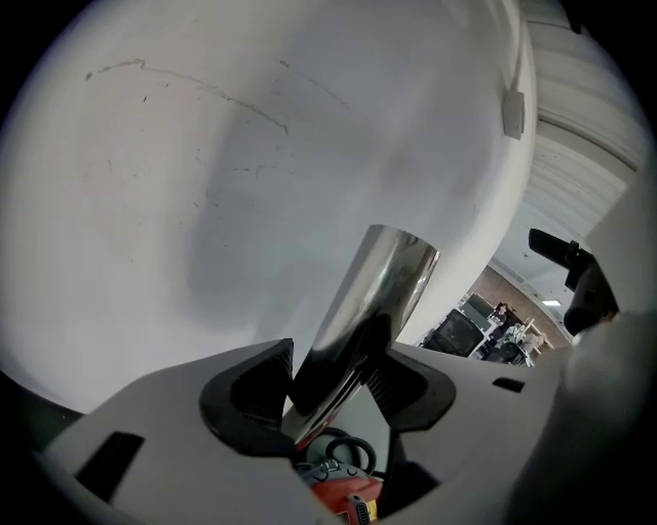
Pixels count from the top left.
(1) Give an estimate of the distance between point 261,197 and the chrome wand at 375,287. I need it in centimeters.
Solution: Best guess: 8.6 cm.
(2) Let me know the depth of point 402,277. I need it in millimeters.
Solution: That's 74 mm.
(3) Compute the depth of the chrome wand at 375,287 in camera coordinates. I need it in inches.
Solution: Roughly 3.0 in.
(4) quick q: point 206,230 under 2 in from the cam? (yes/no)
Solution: No.
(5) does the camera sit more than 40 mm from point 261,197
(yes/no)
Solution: Yes.
